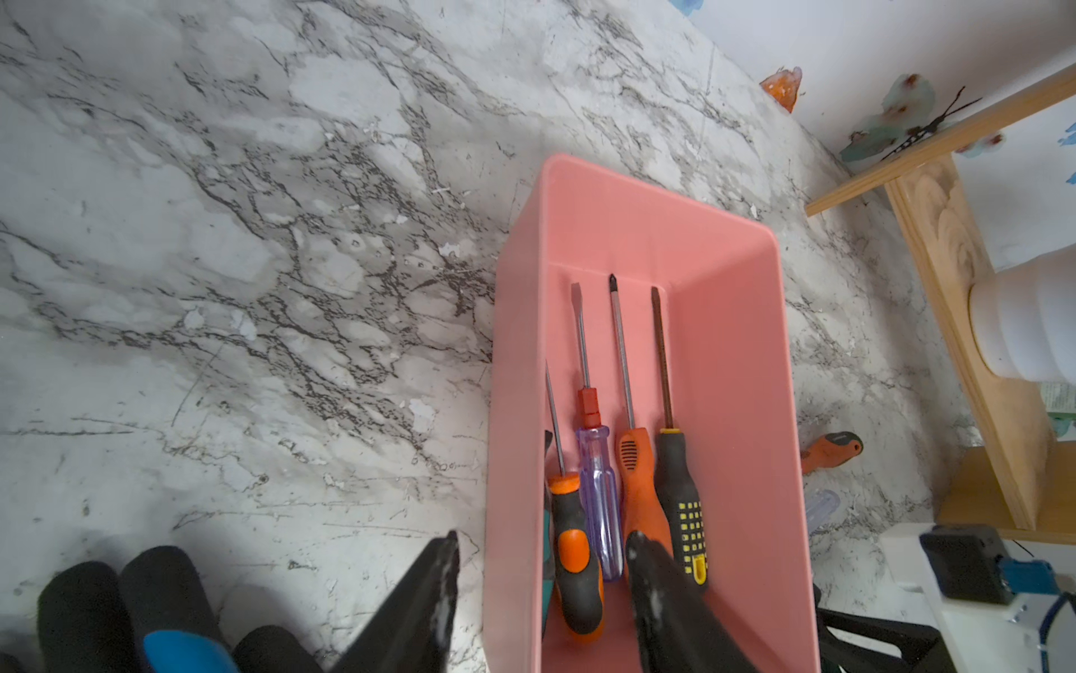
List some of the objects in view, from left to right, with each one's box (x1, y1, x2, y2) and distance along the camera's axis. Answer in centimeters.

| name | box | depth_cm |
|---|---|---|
| pink plastic bin | [484, 155, 819, 673] | 24.5 |
| screwdriver | [546, 363, 604, 642] | 19.6 |
| orange object | [558, 529, 591, 573] | 19.7 |
| screwdriver | [571, 283, 624, 582] | 21.5 |
| orange object | [577, 388, 602, 429] | 22.6 |
| screwdriver | [609, 274, 672, 554] | 21.9 |
| screwdriver | [651, 287, 708, 588] | 23.2 |
| butterfly decoration | [760, 67, 803, 113] | 40.3 |
| orange object | [801, 431, 863, 475] | 32.1 |
| butterfly decoration | [840, 74, 981, 162] | 39.7 |

